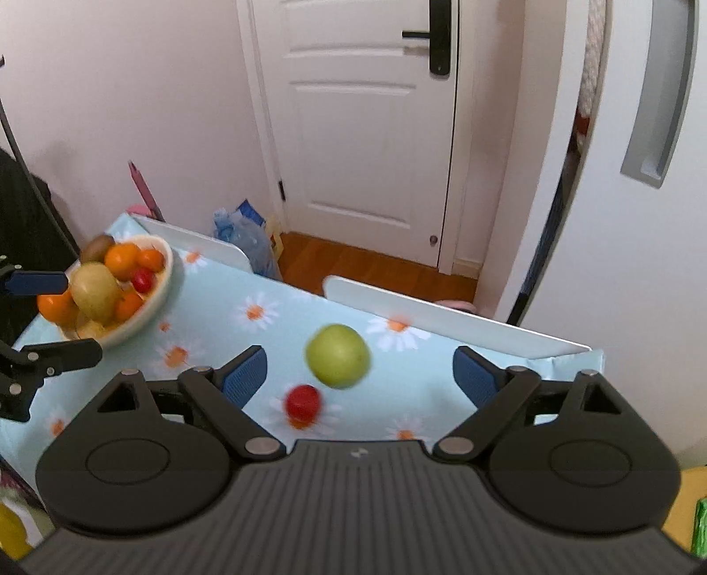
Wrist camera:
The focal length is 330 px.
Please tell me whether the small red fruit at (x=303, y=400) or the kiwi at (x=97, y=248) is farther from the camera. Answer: kiwi
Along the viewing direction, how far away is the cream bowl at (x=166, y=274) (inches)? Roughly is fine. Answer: 14
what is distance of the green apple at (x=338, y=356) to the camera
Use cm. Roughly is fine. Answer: 25
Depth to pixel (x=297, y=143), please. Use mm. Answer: 1289
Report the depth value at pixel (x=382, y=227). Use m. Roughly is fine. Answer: 1.42
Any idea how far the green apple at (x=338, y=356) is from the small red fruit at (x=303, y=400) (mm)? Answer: 47
